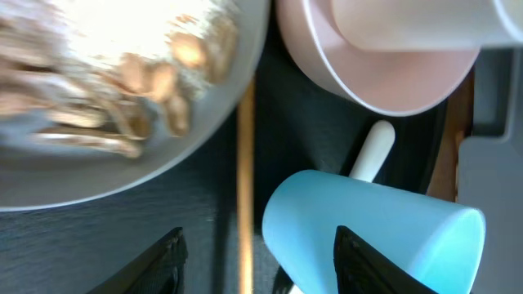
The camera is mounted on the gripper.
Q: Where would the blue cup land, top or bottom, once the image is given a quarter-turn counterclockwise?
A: top
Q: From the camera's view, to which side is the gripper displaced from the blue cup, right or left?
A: left
